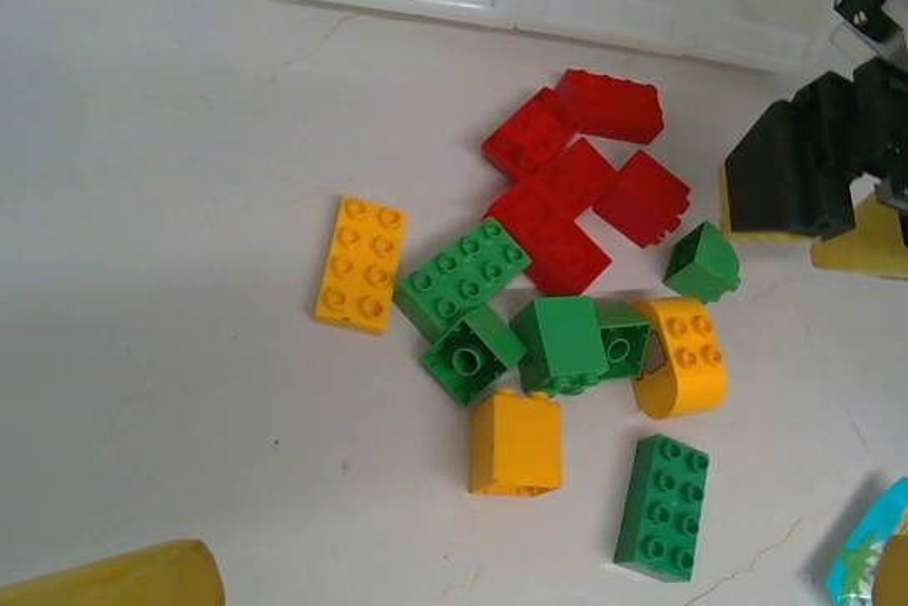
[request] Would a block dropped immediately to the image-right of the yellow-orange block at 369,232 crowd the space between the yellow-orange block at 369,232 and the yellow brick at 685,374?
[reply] Yes.
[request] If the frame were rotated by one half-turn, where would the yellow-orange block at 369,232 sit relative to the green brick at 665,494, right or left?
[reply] Right.
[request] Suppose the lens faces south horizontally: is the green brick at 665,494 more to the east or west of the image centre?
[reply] West.
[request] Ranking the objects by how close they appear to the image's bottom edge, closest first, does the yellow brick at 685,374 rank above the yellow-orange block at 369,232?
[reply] Yes.
